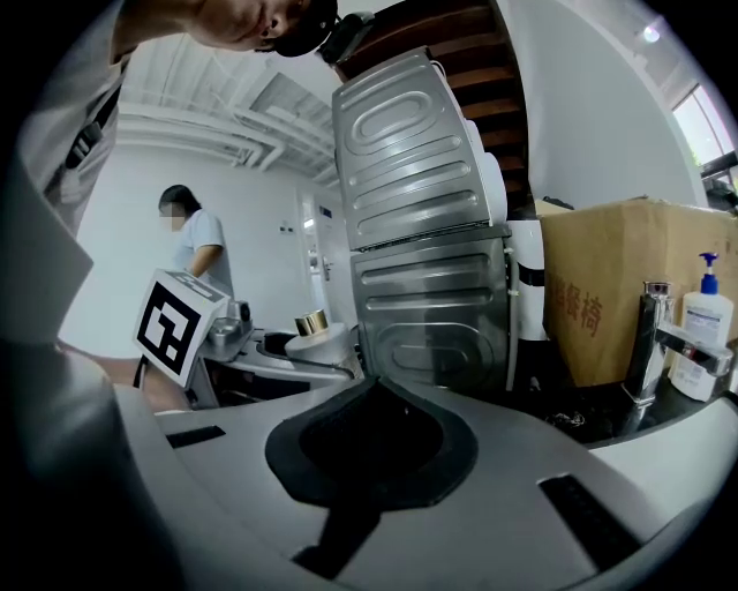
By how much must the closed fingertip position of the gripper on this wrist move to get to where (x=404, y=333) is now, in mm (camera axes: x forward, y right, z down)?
(455, 103, 78)

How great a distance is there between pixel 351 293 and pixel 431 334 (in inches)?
90.24

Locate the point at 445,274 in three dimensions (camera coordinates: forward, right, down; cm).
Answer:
(46.9, 19.9, -5.4)

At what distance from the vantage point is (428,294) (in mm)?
504

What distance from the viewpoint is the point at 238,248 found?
1.378 m

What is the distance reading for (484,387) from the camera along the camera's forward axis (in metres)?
0.450

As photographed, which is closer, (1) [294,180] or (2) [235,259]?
(2) [235,259]

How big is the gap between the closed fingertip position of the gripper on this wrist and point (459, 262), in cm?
43.7

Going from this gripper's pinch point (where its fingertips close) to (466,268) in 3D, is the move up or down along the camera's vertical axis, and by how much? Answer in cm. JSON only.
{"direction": "up", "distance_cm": 12.1}

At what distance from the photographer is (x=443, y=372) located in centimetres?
51.3

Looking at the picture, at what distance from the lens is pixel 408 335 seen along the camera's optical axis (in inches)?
21.88

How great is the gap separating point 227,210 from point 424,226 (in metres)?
1.849

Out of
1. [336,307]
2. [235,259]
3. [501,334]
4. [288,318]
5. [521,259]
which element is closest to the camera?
[501,334]

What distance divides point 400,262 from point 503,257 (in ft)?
0.951

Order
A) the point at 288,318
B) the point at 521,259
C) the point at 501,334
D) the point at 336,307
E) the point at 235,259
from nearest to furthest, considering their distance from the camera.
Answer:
the point at 501,334 < the point at 521,259 < the point at 235,259 < the point at 288,318 < the point at 336,307

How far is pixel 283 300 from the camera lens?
177.1 centimetres

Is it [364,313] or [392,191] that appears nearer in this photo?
[392,191]

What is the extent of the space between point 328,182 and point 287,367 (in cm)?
289.6

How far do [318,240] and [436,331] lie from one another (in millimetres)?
2137

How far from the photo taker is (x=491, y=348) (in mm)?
432

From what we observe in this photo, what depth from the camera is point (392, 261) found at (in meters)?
0.541

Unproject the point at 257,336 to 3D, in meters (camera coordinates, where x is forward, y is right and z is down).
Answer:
(0.163, -0.126, 0.046)

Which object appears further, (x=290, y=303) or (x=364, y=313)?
(x=290, y=303)

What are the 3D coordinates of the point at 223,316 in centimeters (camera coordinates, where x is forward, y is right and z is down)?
(13.2, -14.3, 2.2)

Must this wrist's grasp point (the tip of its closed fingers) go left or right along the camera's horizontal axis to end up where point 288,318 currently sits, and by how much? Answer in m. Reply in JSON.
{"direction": "left", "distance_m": 0.958}

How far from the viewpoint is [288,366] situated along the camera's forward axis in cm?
11.9

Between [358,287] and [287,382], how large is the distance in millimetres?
518
